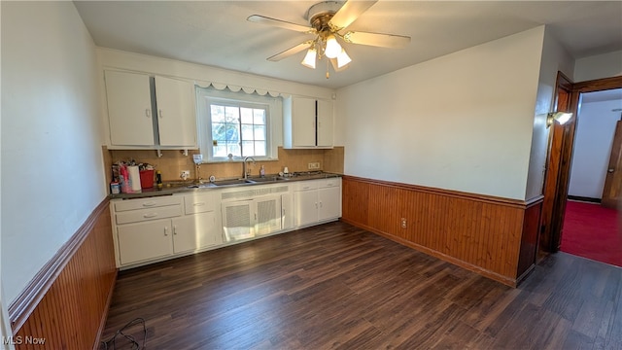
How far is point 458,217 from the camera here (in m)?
2.81

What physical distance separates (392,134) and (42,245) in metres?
3.47

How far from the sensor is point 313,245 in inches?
132

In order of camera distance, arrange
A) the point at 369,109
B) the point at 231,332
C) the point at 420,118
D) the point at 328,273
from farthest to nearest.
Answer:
the point at 369,109 → the point at 420,118 → the point at 328,273 → the point at 231,332

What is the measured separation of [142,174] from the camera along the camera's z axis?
288 cm

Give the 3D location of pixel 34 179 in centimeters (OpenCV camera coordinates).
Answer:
(-118, 2, 103)

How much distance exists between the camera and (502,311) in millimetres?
2037

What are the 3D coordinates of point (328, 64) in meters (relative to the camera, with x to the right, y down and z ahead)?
(0.20, -1.28, 2.79)

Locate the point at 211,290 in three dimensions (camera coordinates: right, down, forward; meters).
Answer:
(-0.96, 1.11, 2.32)

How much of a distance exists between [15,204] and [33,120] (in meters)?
0.43

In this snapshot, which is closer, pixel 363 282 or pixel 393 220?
pixel 363 282

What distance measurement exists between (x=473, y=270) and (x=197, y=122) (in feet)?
12.9

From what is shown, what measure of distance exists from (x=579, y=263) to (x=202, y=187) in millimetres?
4600

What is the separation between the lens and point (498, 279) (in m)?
2.49

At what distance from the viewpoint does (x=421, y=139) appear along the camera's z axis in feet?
10.2

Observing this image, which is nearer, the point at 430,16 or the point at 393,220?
the point at 430,16

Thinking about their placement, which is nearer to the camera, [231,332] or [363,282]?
[231,332]

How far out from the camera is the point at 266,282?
2455 mm

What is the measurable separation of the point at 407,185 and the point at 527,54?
5.83 feet

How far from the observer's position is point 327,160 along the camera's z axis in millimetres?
4758

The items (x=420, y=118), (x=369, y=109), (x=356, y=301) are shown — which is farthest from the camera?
(x=369, y=109)

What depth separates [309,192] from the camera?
4023 millimetres

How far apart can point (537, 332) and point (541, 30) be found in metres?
2.47
